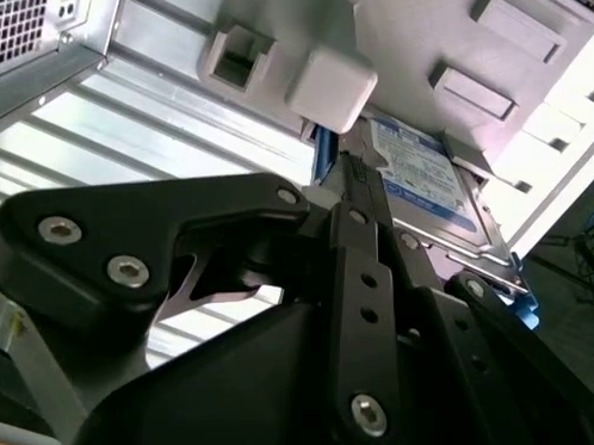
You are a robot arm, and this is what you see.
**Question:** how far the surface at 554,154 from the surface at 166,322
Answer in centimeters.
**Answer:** Around 37 cm.

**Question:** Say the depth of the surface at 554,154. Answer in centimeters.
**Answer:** Around 34 cm.

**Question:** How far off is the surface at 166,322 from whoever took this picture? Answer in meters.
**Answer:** Around 0.46 m.

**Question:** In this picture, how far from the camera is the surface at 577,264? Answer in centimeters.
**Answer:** Around 130 cm.

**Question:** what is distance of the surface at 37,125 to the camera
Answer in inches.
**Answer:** Around 14 in.

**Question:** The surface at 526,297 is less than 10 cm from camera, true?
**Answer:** No.

